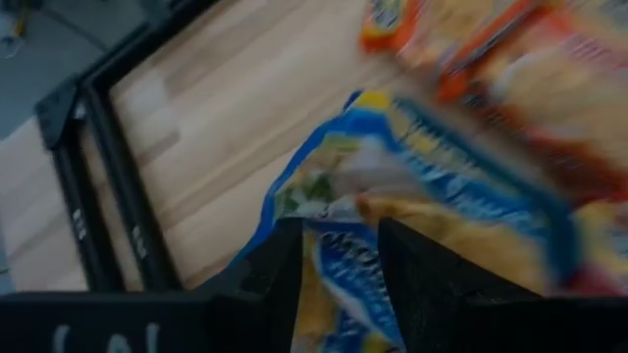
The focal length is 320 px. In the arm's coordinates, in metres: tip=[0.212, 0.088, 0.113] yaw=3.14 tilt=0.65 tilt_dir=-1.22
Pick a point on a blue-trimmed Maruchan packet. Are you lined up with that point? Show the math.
Blue-trimmed Maruchan packet: pixel (496, 217)
Spot straight below the gripper: (376, 248)
Gap right in the picture ≈ 0.053 m
Gap up in the picture ≈ 0.006 m
Picture right, in the arm's axes = (cos(yaw), sin(yaw)) = (cos(3.14), sin(3.14)) = (-1.000, 0.002)
Picture up, in the arm's axes = (-sin(yaw), cos(yaw)) = (-0.002, -1.000)
Move = gap right * picture right + gap up * picture up = 0.053 * (-1.000, 0.002) + 0.006 * (-0.002, -1.000) = (-0.053, -0.006) m
Target = tip + move = (0.212, 0.088) + (-0.053, -0.006) = (0.159, 0.082) m
Distance to move = sqrt((-0.053)^2 + (-0.006)^2) = 0.053 m
Lined up (within 0.02 m)? 0.053 >= 0.02, so no
